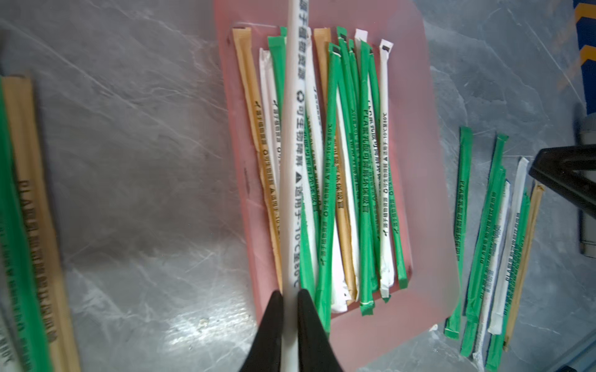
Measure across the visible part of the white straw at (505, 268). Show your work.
Physical size ≈ 24.1 cm
Endpoints: (494, 334), (525, 158)
Size in the image = √((525 - 494)² + (334 - 158)²) = 179 px
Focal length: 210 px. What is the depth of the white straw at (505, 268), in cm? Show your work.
Distance = focal length × physical size / size in the image = 210 × 24.1 / 179 = 28.3 cm
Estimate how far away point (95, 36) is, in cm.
14.1
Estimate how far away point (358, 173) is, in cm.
19.5
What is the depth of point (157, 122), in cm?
15.0
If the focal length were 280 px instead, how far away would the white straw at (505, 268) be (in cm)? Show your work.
Distance = focal length × physical size / size in the image = 280 × 24.1 / 179 = 37.7 cm
